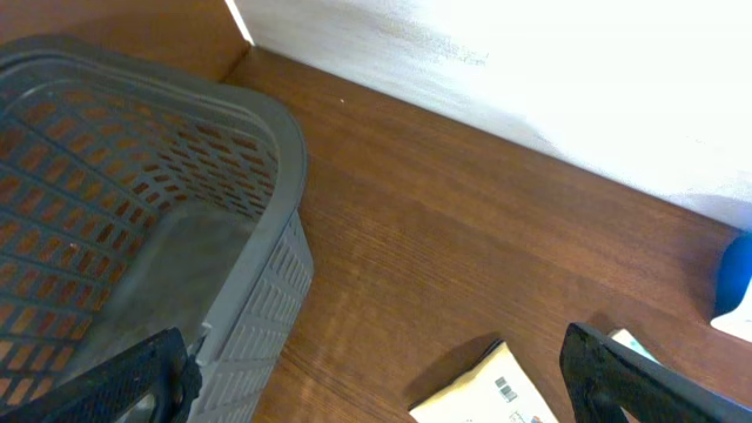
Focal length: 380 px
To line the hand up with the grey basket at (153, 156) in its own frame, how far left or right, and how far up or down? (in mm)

Left: 258 mm, then down: 62 mm.

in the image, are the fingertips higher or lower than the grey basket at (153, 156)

Lower.

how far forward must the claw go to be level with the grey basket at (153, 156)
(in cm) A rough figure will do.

35 cm.

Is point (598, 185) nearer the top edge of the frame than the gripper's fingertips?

Yes.

